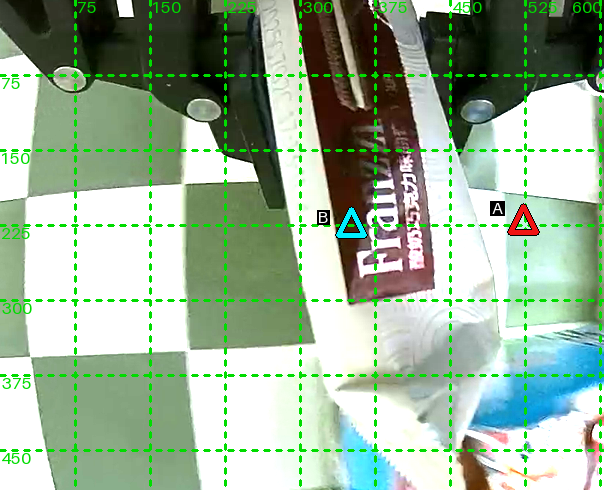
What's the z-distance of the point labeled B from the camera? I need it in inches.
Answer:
Its depth is about 2.7 inches.
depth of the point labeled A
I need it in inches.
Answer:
Roughly 7.9 inches from the viewpoint.
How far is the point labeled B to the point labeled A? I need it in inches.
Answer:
Around 6.5 inches.
